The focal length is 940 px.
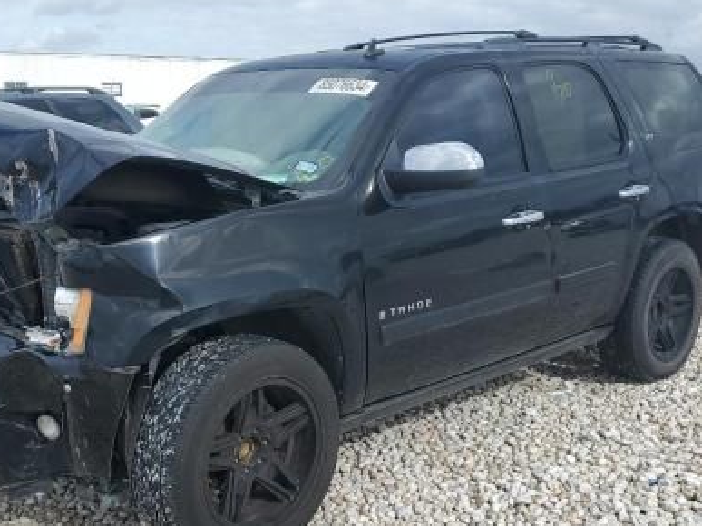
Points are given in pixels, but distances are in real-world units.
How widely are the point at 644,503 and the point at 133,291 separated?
2318mm

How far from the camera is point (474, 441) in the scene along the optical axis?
4.59 m

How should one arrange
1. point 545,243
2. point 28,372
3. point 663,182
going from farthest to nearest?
1. point 663,182
2. point 545,243
3. point 28,372

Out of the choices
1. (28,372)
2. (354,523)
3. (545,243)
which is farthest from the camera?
(545,243)

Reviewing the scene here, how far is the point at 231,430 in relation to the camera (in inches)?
130

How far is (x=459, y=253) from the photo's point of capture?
408 centimetres

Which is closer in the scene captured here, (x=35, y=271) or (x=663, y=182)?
(x=35, y=271)

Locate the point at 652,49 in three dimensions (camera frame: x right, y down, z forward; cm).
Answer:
(178, -126, 585)

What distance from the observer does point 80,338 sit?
10.0 feet

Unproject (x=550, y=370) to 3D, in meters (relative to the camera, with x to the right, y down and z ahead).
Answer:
(1.18, 0.65, 5.72)

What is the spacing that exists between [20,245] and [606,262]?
9.76 ft

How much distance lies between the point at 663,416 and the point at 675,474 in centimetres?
77

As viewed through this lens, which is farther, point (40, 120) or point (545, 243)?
point (545, 243)

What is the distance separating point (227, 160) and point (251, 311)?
1.01 m

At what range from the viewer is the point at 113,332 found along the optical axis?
304 cm

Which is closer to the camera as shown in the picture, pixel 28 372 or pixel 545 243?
pixel 28 372

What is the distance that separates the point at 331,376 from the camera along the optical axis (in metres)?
3.69

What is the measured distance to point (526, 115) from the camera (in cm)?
461

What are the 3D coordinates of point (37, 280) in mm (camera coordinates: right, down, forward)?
(-1148, 62, 3375)

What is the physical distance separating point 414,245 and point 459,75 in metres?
0.93

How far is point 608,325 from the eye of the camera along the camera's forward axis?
5286mm

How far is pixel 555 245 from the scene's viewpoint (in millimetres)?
4600

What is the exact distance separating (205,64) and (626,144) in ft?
99.2
